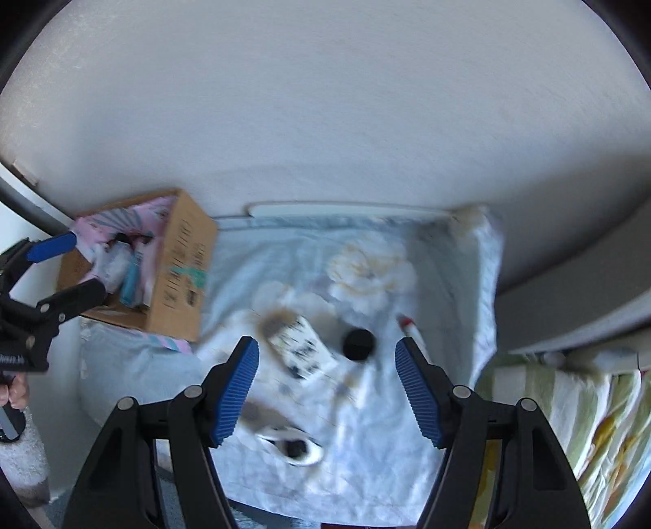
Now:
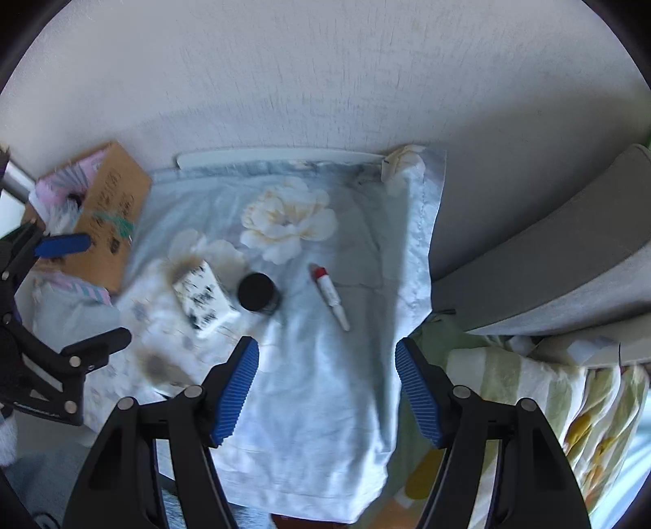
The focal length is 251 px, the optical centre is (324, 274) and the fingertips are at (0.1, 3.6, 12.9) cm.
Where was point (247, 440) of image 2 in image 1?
[343, 466]
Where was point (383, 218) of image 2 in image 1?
[454, 271]
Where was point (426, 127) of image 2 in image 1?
[492, 191]
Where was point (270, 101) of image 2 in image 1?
[359, 165]
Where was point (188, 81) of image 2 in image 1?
[275, 139]
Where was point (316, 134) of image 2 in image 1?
[397, 194]
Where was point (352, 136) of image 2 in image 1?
[429, 197]
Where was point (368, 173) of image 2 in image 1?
[439, 228]
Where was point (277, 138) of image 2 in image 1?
[359, 195]
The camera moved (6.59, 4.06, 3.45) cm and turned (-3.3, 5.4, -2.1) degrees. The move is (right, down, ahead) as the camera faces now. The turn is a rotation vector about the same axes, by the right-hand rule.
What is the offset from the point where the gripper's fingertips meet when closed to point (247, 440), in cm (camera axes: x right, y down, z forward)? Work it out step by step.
Match in image 1: (343, 466)
Lens distortion: too large to triangulate
Depth by eye ≈ 19.1 cm
Right of the camera ≈ -7.3 cm
Down from the camera ≈ 15.7 cm
From the fingertips = (right, down, depth) - fingertips = (-7.3, 15.7, 19.1) - (0.1, 3.6, 12.9) = (-7.4, 12.1, 6.2) cm
Between the fingers? no
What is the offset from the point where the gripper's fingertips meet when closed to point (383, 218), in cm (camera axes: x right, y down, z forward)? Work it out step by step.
Match in image 1: (454, 271)
Lens distortion: too large to triangulate
Depth by eye ≈ 23.0 cm
Right of the camera ≈ 5.6 cm
Down from the camera ≈ -5.3 cm
From the fingertips = (right, down, depth) - fingertips = (5.6, -5.3, 23.0) - (0.1, 3.6, 12.9) = (5.5, -8.9, 10.1) cm
Between the fingers? no
